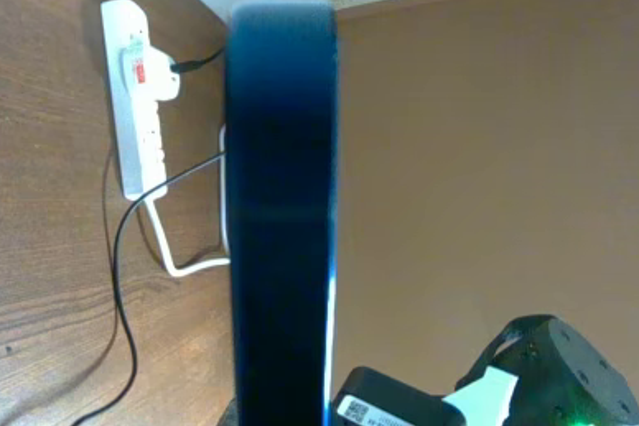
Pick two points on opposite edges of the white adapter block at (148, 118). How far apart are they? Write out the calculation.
Real size ≈ 19.2 cm
Edge pixels: (133, 2), (157, 184)
Size in pixels = sqrt((157 - 133)^2 + (184 - 2)^2) = 184 px
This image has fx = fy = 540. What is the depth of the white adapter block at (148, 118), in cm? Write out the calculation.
Depth = focal length * real size / size in pixels = 540 * 19.2 / 184 = 56.3 cm
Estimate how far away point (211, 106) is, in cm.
83.7
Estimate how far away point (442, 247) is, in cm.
93.1
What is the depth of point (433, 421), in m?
0.173
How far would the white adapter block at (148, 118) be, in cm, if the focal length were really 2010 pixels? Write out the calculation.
Depth = focal length * real size / size in pixels = 2010 * 19.2 / 184 = 209.7 cm
